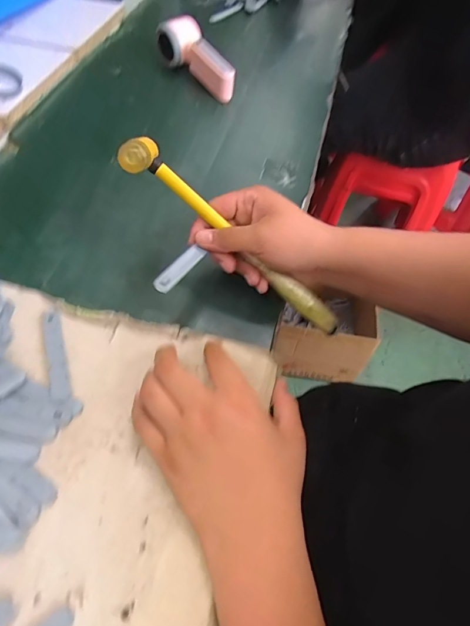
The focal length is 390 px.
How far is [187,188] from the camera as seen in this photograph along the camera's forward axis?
0.354 m

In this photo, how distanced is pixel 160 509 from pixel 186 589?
54 mm

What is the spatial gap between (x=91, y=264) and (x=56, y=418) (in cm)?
17.0

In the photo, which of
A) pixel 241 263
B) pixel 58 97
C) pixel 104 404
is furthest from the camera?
pixel 58 97

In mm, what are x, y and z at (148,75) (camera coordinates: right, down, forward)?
(-140, -384, 623)

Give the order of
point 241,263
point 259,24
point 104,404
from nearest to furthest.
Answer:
point 104,404, point 241,263, point 259,24

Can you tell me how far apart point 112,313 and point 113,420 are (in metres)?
0.102

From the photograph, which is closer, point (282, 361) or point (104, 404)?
point (104, 404)

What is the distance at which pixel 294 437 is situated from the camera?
29.9 cm

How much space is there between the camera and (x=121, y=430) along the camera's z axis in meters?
0.317

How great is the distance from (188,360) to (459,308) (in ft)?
0.877

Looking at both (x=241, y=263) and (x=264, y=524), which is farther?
(x=241, y=263)

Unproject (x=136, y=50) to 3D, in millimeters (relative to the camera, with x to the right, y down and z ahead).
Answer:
(-167, -445, 653)

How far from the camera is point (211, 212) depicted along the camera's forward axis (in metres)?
0.361

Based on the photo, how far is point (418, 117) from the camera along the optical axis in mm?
793

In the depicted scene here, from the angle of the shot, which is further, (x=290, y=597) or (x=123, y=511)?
(x=123, y=511)

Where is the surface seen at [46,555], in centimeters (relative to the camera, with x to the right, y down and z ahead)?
(-13.1, 16.9, 26.9)

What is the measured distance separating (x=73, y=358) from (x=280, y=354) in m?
0.784

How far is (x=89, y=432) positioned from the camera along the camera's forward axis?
31.4cm

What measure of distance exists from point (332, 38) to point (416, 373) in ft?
3.079

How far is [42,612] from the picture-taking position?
25.3cm

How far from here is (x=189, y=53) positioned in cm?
59.7

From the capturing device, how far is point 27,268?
404 mm
